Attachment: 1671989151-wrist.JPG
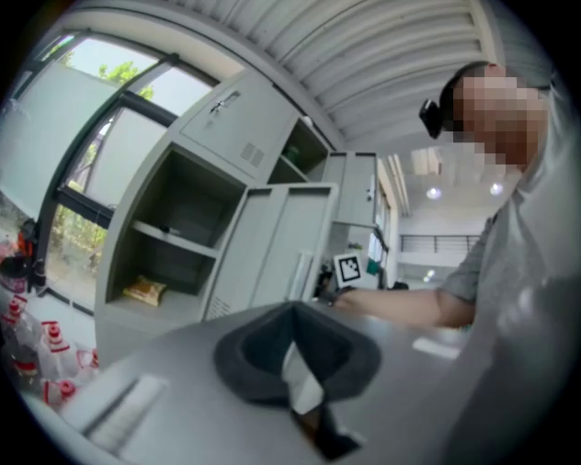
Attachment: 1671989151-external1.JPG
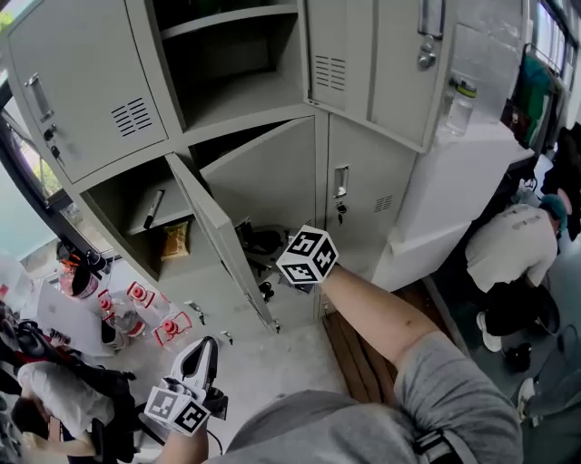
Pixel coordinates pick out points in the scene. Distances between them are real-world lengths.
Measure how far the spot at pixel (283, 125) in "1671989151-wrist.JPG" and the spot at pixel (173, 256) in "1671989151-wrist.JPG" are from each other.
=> 77 cm
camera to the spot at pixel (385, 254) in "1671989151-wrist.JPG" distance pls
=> 473 cm
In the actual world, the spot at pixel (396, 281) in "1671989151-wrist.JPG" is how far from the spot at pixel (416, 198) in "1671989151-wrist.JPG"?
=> 523 cm
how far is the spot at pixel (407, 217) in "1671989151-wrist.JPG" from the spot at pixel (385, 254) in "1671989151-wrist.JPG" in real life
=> 268 cm
